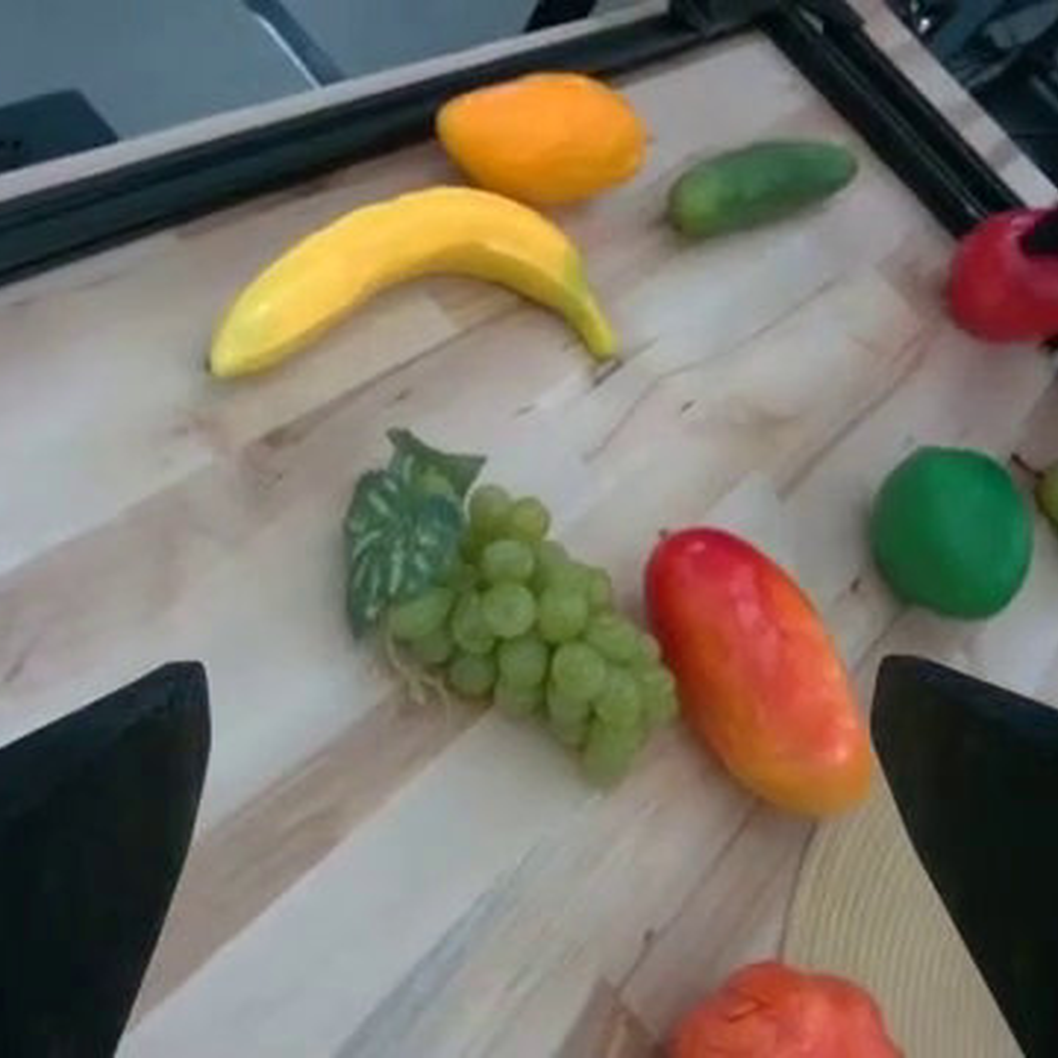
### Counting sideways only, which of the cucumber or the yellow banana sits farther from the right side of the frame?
The yellow banana.

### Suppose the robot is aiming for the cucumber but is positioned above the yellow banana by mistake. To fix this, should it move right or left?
Right.

